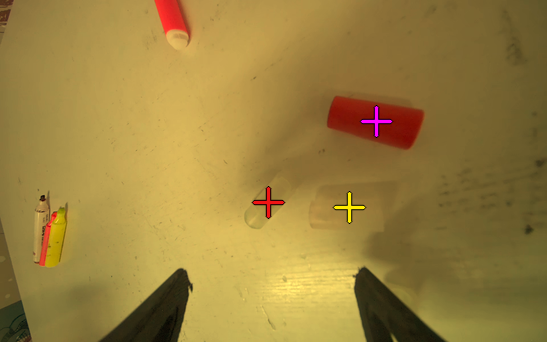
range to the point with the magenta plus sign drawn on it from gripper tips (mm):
85
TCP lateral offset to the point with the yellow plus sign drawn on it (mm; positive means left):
-44
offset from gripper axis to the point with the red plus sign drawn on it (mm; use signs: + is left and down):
[2, -9]
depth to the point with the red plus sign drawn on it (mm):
131
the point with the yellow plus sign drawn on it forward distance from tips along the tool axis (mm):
25
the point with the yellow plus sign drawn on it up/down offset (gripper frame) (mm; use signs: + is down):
-21
